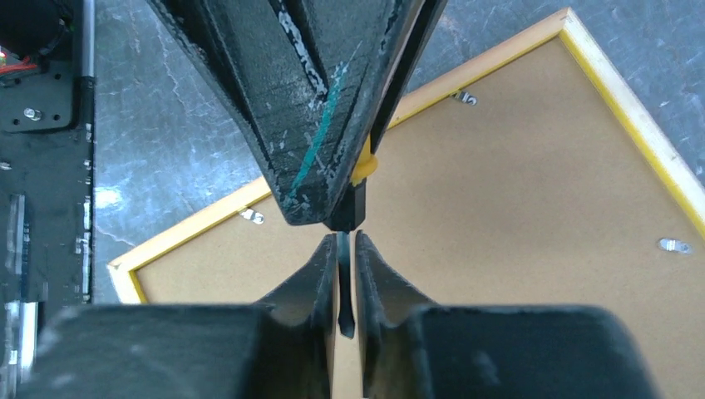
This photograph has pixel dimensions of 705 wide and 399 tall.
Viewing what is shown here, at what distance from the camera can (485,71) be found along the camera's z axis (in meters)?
0.294

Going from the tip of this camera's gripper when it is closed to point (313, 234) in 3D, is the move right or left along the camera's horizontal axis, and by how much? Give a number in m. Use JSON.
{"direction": "left", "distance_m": 0.029}

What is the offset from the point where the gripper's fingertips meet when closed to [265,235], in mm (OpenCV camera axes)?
(-69, 12, 149)

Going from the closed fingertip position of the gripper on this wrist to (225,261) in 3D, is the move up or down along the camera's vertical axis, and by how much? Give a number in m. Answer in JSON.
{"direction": "down", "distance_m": 0.034}

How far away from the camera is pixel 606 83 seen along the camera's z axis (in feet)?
0.928

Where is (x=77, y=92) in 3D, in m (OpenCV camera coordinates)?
(-0.256, -0.102, 0.334)

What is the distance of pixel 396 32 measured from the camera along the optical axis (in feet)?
0.227

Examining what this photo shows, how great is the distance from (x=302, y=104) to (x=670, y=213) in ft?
1.057

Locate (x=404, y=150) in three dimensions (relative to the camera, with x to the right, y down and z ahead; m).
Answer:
(0.044, -0.041, 0.297)

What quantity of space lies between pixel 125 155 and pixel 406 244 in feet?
0.875

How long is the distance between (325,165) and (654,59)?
350 millimetres

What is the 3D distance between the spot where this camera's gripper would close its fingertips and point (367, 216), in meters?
0.144

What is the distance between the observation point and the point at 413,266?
0.284 meters

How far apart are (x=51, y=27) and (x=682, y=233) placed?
558 millimetres

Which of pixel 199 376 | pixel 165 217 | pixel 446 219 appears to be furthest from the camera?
pixel 165 217

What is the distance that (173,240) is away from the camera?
0.983 feet

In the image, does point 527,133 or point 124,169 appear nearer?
point 527,133

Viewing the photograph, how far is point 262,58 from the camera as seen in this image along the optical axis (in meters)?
0.078

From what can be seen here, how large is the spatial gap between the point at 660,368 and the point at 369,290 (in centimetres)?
30.4

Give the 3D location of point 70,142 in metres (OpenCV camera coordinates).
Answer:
(-0.262, -0.054, 0.332)

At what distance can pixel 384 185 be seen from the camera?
29.5 centimetres

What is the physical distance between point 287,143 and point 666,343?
32.9cm

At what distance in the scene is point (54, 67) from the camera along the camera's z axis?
0.333 meters

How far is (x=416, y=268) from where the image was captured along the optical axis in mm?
284

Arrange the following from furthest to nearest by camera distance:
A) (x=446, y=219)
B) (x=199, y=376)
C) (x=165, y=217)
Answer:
(x=165, y=217) → (x=446, y=219) → (x=199, y=376)

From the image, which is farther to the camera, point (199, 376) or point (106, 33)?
point (106, 33)
